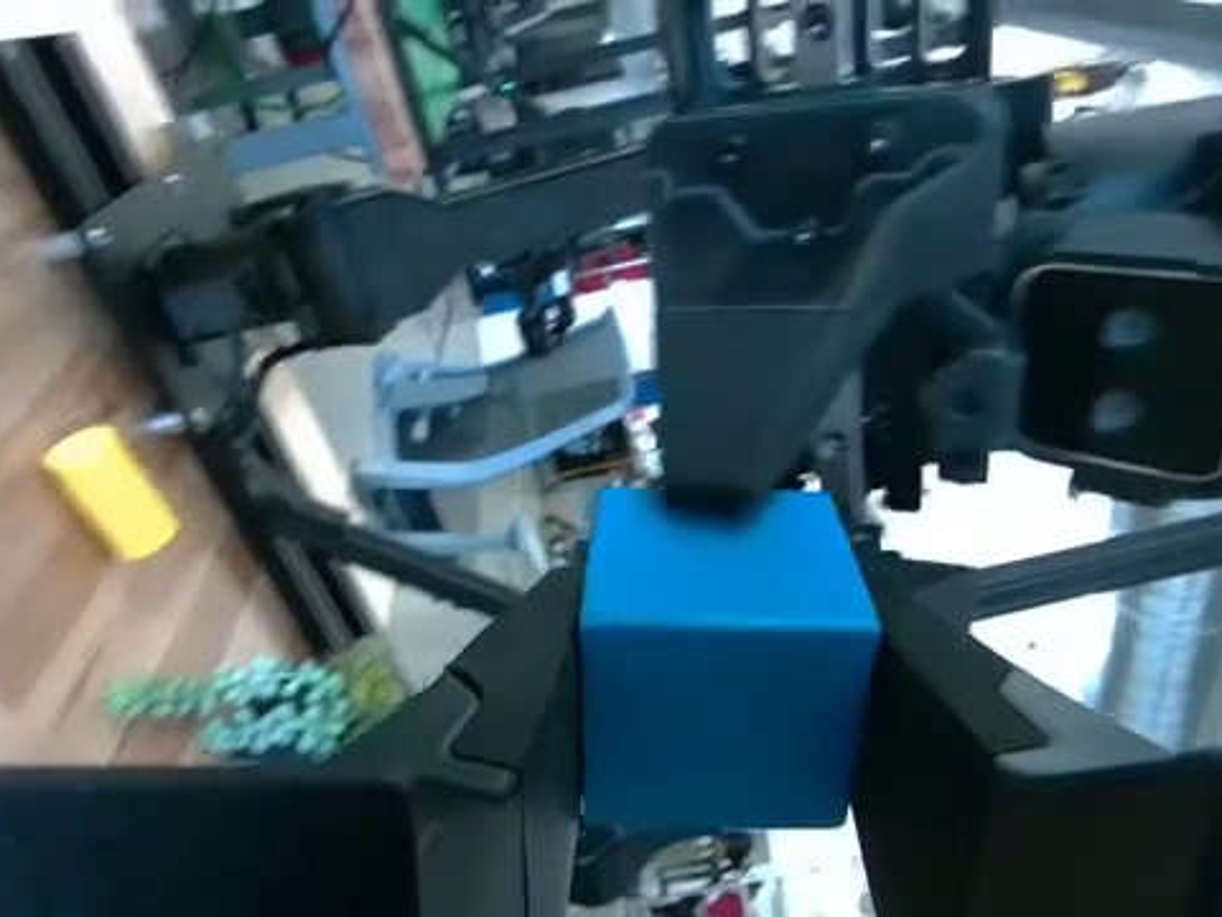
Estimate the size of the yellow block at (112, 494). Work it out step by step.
Real size ≈ 6.5 cm
Edge pixels: (71, 436), (152, 550)
Apparent size = sqrt((152 - 71)^2 + (550 - 436)^2) = 140 px
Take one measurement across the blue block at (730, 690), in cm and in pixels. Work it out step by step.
Real size ≈ 3.5 cm
Edge pixels: (730, 523), (730, 826)
Apparent size = 826 - 523 = 303 px
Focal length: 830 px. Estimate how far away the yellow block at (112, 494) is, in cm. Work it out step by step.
Distance from the camera = focal length * real size / apparent size = 830 * 6.5 / 140 = 38.5 cm
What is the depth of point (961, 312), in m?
0.170
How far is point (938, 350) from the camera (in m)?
0.174
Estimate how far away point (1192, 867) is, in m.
0.045
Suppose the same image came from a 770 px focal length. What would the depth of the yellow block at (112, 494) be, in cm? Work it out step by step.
Distance from the camera = focal length * real size / apparent size = 770 * 6.5 / 140 = 35.8 cm
